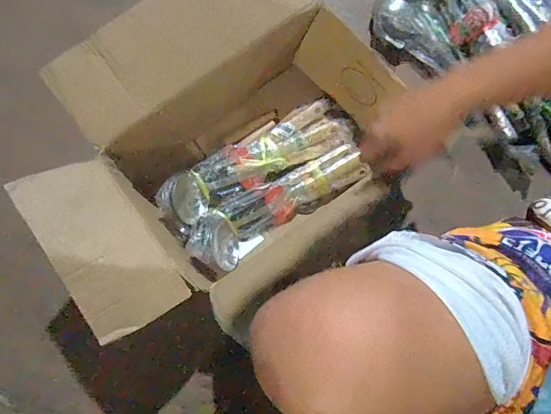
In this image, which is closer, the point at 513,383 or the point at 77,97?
the point at 513,383

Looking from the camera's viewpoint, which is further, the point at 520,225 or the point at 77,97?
the point at 77,97

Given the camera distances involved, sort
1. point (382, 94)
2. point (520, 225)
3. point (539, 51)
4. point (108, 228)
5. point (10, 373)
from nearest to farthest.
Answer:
point (539, 51)
point (520, 225)
point (108, 228)
point (382, 94)
point (10, 373)

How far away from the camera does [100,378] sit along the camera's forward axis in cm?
68.3

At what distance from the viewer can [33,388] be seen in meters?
0.733

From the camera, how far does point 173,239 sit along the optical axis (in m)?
0.653

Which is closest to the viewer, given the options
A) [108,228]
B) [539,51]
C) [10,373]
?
[539,51]

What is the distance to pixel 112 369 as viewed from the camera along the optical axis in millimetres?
695

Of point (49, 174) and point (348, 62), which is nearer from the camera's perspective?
point (49, 174)

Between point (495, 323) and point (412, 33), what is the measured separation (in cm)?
64.1

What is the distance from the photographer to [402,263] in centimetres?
30.6

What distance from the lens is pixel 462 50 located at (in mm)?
736

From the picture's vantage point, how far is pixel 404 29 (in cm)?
76.3

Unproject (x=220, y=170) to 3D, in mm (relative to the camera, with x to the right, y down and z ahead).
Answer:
(-98, -65, 718)

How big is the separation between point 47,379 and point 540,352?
79.5 centimetres

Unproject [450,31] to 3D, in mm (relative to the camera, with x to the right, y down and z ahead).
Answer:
(318, -318, 737)

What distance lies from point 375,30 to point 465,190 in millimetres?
350

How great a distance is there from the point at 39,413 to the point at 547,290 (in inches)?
31.05

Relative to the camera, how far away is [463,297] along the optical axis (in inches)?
11.16

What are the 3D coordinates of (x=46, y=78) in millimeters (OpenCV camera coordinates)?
(-321, -181, 569)

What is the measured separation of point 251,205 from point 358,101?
262 millimetres

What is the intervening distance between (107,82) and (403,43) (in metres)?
0.539

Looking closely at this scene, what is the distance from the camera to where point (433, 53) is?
2.510 ft
